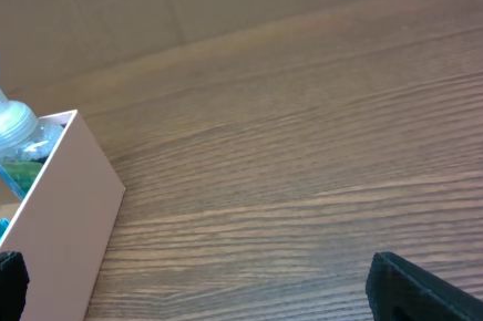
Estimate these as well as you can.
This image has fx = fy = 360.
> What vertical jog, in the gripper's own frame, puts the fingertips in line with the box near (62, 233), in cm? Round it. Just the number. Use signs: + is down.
10
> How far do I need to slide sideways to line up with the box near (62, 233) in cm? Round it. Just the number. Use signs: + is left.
10
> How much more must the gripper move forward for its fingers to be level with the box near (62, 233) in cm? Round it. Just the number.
14
